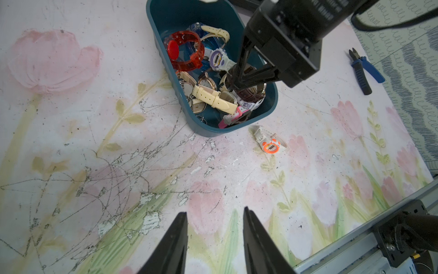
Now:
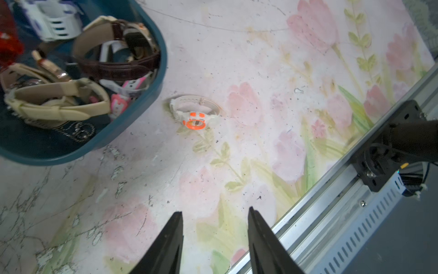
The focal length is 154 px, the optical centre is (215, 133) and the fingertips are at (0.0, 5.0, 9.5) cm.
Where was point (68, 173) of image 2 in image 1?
[181, 145]
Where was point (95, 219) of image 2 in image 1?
[186, 185]
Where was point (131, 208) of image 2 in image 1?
[211, 189]
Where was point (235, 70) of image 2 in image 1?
[295, 126]
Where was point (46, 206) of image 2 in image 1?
[161, 160]
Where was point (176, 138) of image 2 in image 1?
[252, 153]
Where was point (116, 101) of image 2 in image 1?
[237, 111]
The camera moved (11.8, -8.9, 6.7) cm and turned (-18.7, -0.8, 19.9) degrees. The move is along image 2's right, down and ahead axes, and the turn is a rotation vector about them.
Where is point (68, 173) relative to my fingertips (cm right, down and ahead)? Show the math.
Match in image 1: (181, 145)
Lens distortion: small
With the camera's turn undone = (181, 145) rotated by (18.7, 0.8, -19.9) degrees = (180, 106)
Disparity in x = 180 - 68 = 112 px
Pixels from centre = 180 - 215 = -35 px
Depth = (focal length * move right - pixels from centre * move ahead) / disparity = (154 * 11.8 - (-35) * 6.7) / 112 = (1817.2 - (-234.5)) / 112 = 2051.7 / 112 = 18.3 cm
Right of the camera: about -17.6 cm
Down from the camera: about 4.5 cm
From the fingertips = (right, down, depth) - fingertips = (-17.6, 4.5, 18.3) - (0.0, 5.0, 9.5) = (-17.6, -0.5, 8.8) cm
Between the fingers? no
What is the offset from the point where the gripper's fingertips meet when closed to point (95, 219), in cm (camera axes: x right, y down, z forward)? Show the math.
Match in image 1: (186, 185)
Lens distortion: small
With the camera's turn undone = (186, 185) rotated by (18.7, 0.8, -19.9) degrees = (200, 140)
Disparity in x = 200 - 95 = 105 px
Pixels from centre = 200 - 215 = -15 px
Depth = (focal length * move right - pixels from centre * move ahead) / disparity = (154 * 11.8 - (-15) * 6.7) / 105 = (1817.2 - (-100.5)) / 105 = 1917.7 / 105 = 18.3 cm
Right of the camera: about -14.4 cm
Down from the camera: about 9.6 cm
From the fingertips = (right, down, depth) - fingertips = (-14.4, 9.6, 18.3) - (0.0, 5.0, 9.5) = (-14.4, 4.6, 8.8) cm
Between the fingers? no
